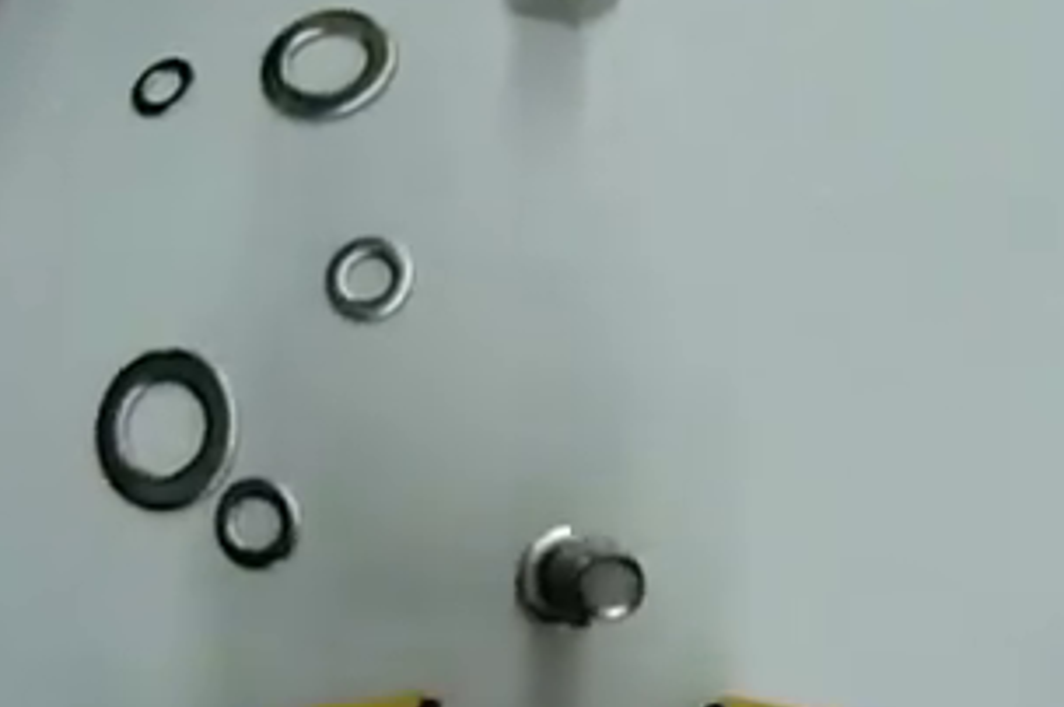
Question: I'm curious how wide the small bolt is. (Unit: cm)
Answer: 1.8 cm

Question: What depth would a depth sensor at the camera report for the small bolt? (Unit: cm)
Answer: 14.3 cm

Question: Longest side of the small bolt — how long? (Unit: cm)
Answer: 2.5 cm

